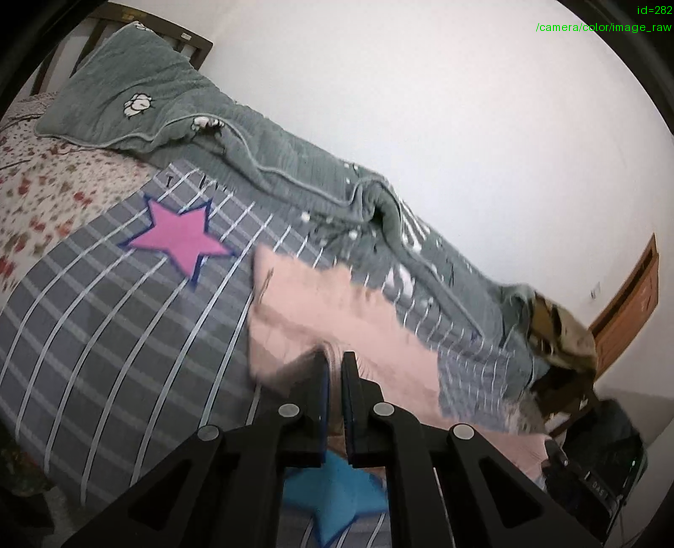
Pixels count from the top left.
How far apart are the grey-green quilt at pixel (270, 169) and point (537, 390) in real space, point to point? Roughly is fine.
1254 millimeters

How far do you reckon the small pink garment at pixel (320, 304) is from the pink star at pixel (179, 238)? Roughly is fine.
235 millimeters

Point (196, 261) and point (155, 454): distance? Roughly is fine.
244 millimeters

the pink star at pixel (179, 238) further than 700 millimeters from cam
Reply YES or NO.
NO

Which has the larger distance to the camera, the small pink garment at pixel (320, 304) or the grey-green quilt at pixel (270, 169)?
the grey-green quilt

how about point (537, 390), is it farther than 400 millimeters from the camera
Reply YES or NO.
YES

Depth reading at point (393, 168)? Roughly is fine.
829 millimeters

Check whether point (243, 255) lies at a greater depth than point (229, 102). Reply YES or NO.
NO

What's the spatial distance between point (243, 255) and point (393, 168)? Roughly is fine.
684 millimeters

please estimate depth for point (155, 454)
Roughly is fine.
142 millimeters

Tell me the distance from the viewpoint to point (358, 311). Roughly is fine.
481 millimeters

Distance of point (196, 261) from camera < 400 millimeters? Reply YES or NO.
YES

